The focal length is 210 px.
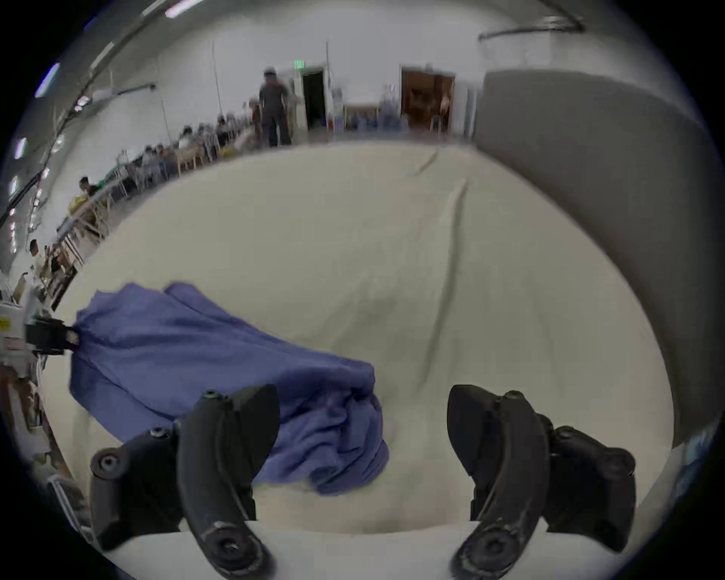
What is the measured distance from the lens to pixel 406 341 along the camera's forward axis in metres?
0.202

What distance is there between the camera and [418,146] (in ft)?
2.714

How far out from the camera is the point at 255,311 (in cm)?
23.0

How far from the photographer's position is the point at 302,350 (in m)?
0.192

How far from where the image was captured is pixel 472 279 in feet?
0.836

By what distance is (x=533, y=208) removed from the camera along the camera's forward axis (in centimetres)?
41.9

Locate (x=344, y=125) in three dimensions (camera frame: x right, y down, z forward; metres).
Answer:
(-0.470, -4.507, 4.731)

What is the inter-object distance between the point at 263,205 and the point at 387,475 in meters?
0.513

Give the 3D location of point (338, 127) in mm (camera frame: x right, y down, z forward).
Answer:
(-678, -4584, 4916)

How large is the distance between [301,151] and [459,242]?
34.69 inches

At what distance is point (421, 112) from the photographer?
517.9cm

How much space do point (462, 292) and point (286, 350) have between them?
0.207 m

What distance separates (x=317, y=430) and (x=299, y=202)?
0.423 m

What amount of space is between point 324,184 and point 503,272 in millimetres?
439

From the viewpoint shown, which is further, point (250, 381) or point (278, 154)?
point (278, 154)

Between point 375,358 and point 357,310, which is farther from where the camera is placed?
point 357,310

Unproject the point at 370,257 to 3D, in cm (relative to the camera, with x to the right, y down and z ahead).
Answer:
(1.1, -4.4, 28.6)

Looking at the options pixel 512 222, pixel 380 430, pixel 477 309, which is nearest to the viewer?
pixel 380 430

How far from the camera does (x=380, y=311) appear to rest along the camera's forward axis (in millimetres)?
227

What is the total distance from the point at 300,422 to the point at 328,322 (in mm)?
113

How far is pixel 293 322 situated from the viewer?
0.720 feet

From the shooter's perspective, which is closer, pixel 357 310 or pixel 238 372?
pixel 238 372

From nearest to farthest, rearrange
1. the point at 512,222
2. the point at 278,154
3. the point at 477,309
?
the point at 477,309 → the point at 512,222 → the point at 278,154
